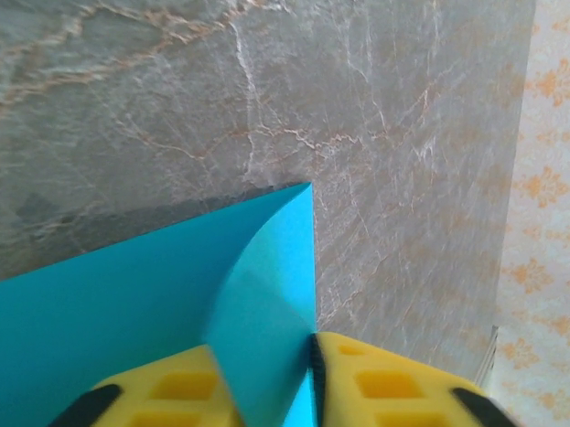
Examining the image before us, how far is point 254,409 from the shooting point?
0.07 meters

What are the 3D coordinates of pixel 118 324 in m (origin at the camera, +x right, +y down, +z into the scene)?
(-0.031, 0.021, 0.066)

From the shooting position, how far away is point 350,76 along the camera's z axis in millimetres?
134

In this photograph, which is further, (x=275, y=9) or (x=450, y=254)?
(x=450, y=254)

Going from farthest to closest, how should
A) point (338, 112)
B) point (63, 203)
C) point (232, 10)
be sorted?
point (338, 112)
point (232, 10)
point (63, 203)

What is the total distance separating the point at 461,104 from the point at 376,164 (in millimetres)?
133

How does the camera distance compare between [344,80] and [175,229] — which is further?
[344,80]

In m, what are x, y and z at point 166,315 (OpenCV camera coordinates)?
(-0.023, 0.020, 0.071)

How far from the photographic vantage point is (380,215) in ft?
0.56

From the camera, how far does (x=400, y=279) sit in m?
0.21

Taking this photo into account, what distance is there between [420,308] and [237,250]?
8.02 inches

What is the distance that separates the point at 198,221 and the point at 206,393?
3.8cm

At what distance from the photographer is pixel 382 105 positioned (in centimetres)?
15.7

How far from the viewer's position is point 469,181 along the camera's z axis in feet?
0.99

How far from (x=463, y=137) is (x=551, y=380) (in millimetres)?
536

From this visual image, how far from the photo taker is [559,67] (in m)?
0.48

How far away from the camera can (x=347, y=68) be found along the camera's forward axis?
0.429 feet

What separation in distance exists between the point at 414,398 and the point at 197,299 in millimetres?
44

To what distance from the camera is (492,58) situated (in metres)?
0.30

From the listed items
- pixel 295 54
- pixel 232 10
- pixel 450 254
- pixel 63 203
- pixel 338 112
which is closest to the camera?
pixel 63 203

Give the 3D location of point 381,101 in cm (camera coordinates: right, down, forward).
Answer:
(4.1, -4.8, 15.5)

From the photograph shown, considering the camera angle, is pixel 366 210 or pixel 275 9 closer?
pixel 275 9
